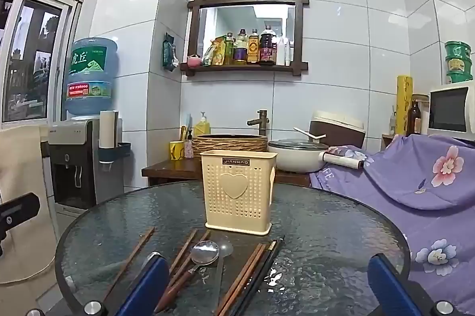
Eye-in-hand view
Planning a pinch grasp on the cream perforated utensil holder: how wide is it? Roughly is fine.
139 millimetres
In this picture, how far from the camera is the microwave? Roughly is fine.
760 millimetres
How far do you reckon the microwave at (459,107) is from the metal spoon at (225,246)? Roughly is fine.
1037 millimetres
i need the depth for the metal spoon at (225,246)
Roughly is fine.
410 millimetres
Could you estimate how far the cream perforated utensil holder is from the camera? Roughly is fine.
469 millimetres
